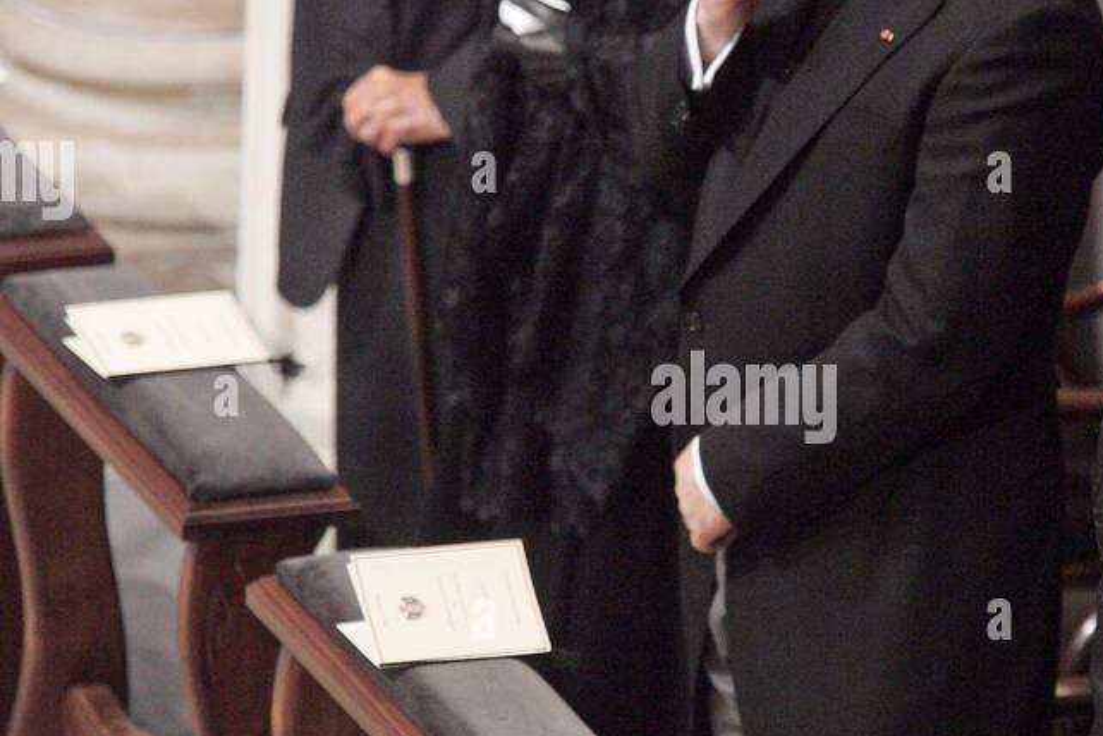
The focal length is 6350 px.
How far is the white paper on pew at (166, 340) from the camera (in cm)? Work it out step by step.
Edges: (64, 343), (253, 328)
Physical span ≈ 27.8 cm
Apparent span = √((253 - 64)² + (343 - 328)²) = 190 px
Depth = focal length × physical span / apparent span = 6350 × 27.8 / 190 = 929.1 cm
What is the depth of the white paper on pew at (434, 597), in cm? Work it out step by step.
Edges: (341, 631), (543, 616)
Physical span ≈ 24.3 cm
Apparent span = √((543 - 341)² + (631 - 616)²) = 203 px
Depth = focal length × physical span / apparent span = 6350 × 24.3 / 203 = 760.1 cm
